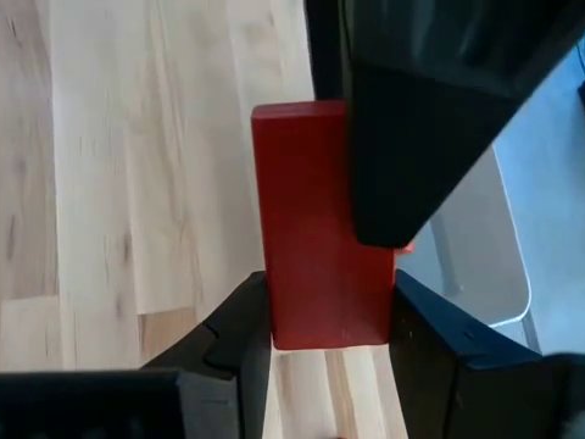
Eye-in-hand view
How far away from the viewer does the spot at (219, 82) sit? A rough figure will do. Answer in a sentence.
Seen from the camera, the spot at (219, 82) lies at a depth of 33 cm.

Guess how far the spot at (159, 92) is from the lens. A rough figure will do. Answer in a sentence.
The z-distance from the camera to the spot at (159, 92) is 30 cm.

I want to know how far the spot at (444, 403) is from the camera. A rough figure will do. Answer in a sentence.
Measured from the camera, the spot at (444, 403) is 7 cm away.

